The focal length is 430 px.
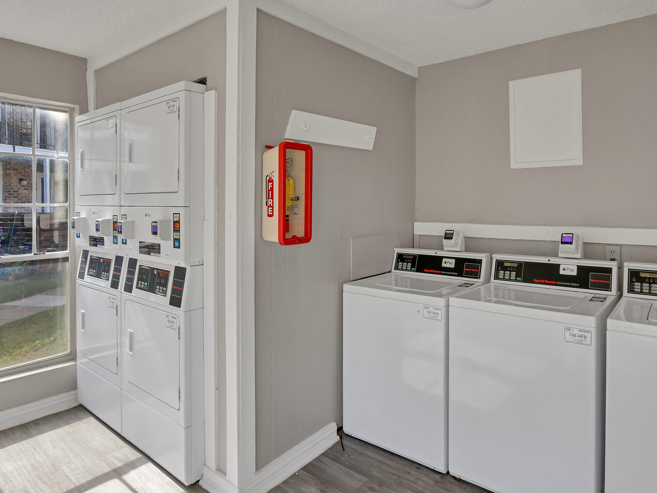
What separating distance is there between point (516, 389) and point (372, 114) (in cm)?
185

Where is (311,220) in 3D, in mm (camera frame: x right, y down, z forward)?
(-89, -141, 2293)

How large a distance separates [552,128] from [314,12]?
5.28ft

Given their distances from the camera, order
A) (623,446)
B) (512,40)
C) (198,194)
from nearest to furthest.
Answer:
(623,446), (198,194), (512,40)

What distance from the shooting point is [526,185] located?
2.77m

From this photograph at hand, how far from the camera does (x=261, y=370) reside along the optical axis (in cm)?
218

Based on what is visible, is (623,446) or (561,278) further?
(561,278)

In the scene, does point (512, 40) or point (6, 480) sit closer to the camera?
point (6, 480)

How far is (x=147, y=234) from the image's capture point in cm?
234

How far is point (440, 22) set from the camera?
2.42 meters

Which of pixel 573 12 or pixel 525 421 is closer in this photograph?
pixel 525 421

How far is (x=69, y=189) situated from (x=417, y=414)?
2808 millimetres

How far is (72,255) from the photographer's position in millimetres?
3151

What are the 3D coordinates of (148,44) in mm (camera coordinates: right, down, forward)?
(-1073, -1204, 2573)

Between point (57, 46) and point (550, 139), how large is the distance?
3276 millimetres

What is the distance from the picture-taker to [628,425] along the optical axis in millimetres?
1681

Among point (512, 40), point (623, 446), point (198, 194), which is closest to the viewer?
point (623, 446)

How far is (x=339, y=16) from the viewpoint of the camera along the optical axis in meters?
2.35

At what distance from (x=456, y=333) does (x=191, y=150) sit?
5.29ft

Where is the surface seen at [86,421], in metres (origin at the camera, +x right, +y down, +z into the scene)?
(-1.58, 1.15, 2.83)

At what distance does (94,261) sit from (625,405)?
3.02 metres

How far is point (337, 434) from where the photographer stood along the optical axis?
2.64 meters

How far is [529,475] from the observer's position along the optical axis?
1946 mm
